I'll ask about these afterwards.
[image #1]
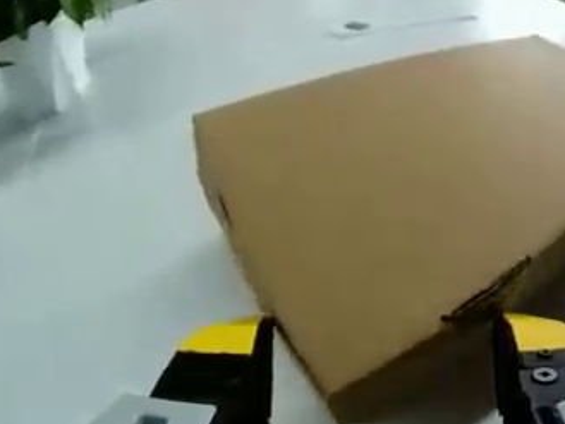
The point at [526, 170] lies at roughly 4.8 inches from the camera.
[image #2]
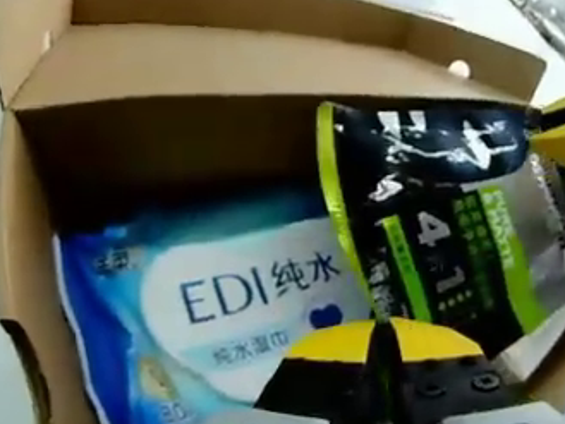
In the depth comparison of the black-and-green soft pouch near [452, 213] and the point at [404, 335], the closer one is the point at [404, 335].
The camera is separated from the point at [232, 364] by 5.4 inches.
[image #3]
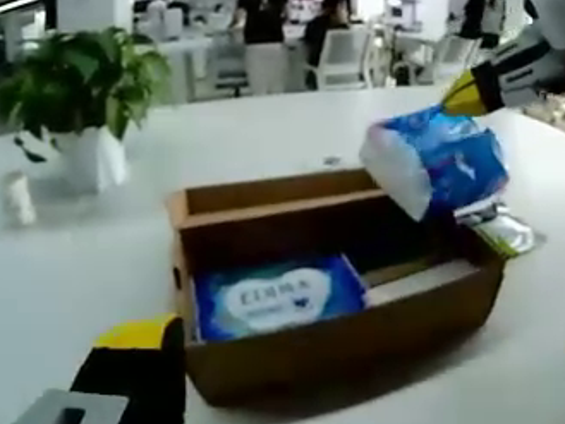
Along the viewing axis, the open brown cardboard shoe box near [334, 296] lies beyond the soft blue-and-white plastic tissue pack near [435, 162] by 3.1 inches.
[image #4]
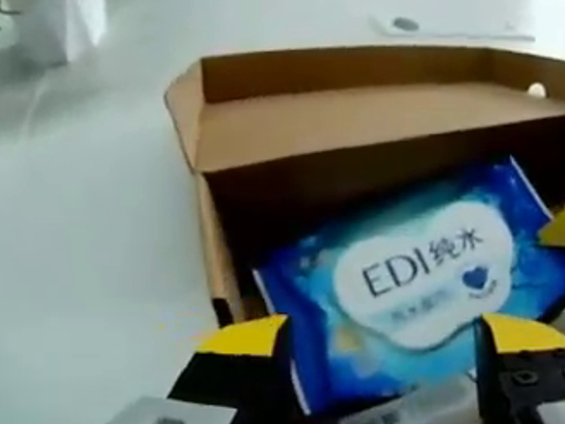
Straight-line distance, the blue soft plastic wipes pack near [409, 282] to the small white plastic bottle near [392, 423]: 3.0 inches.
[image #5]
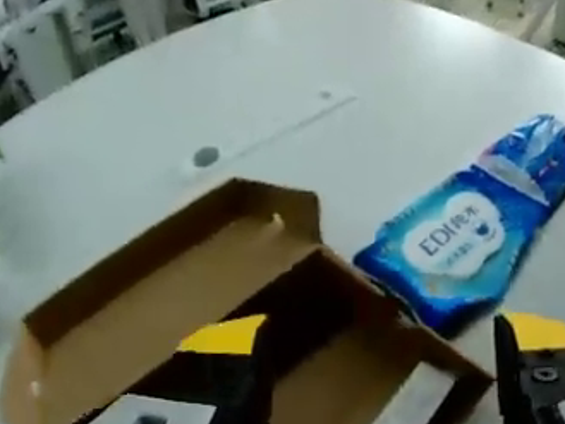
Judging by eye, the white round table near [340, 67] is 23.9 inches from the camera.
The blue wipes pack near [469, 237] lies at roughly 11.9 inches from the camera.
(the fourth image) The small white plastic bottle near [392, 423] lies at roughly 5.7 inches from the camera.
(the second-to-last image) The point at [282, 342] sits 4.2 inches from the camera.
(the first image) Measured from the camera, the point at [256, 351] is 3.9 inches away.
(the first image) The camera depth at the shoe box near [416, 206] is 4.7 inches.
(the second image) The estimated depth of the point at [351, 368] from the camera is 3.2 inches.
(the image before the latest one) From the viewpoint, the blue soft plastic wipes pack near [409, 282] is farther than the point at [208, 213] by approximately 1.0 inches.
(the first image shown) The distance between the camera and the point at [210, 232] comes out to 10.1 inches.
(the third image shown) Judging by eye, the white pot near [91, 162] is 24.1 inches from the camera.
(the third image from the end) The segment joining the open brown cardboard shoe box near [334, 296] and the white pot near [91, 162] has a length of 20.1 inches.
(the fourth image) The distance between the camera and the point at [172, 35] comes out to 16.4 inches.
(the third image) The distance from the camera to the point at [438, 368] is 11.6 inches.
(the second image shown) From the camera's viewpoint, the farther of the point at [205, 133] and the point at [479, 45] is the point at [479, 45].
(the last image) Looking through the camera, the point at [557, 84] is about 18.8 inches away.
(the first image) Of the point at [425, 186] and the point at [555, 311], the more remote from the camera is the point at [555, 311].
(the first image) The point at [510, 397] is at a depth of 2.7 inches.
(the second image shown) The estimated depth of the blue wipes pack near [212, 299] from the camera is 5.8 inches.
